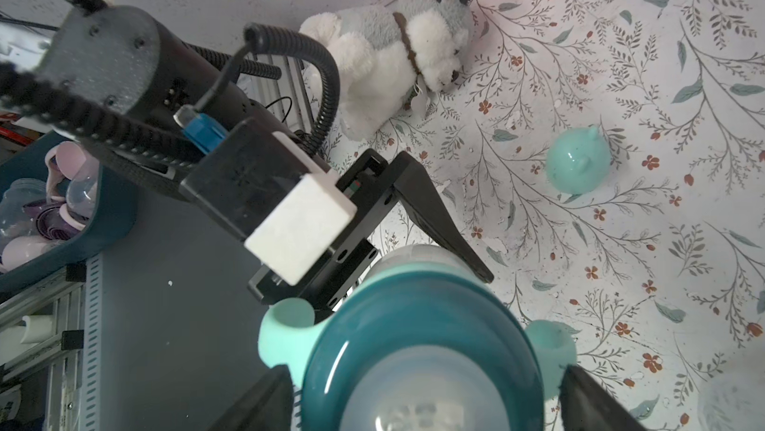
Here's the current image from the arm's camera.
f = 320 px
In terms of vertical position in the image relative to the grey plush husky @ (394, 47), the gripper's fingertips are further down.
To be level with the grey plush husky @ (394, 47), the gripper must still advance 36.9 cm.
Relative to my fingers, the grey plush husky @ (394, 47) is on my left.
